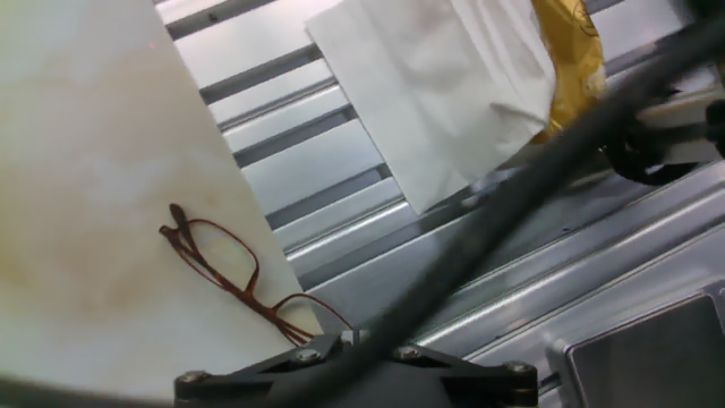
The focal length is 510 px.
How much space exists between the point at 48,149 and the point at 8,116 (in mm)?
27

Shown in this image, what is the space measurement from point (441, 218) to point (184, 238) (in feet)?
0.478

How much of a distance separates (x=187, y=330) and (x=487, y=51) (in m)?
0.215

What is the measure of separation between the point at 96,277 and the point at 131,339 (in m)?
0.038

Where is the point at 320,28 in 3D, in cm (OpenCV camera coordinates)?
(-2.6, -9.7, 29.2)

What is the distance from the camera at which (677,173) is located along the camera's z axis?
0.919ft

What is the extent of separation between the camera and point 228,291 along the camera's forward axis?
283 mm

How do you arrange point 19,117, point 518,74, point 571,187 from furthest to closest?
point 571,187, point 19,117, point 518,74

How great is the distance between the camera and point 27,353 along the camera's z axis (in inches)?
10.59

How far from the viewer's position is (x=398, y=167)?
11.65 inches

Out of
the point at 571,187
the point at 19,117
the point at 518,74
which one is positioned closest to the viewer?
the point at 518,74

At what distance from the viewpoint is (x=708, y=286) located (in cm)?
31.1

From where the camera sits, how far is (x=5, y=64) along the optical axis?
0.272m

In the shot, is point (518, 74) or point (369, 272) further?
point (369, 272)

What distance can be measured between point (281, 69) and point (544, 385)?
0.242 meters

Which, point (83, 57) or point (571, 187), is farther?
point (571, 187)

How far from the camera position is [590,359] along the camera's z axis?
292 millimetres

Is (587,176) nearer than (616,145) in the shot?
No

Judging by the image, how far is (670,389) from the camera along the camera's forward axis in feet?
0.976

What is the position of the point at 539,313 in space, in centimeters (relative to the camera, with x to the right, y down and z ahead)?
(10.4, 6.8, 30.8)

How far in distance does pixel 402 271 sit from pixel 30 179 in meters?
0.207

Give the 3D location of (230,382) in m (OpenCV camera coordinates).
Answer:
(-0.030, 0.040, 0.112)

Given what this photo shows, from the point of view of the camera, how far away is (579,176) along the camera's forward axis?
30.1cm
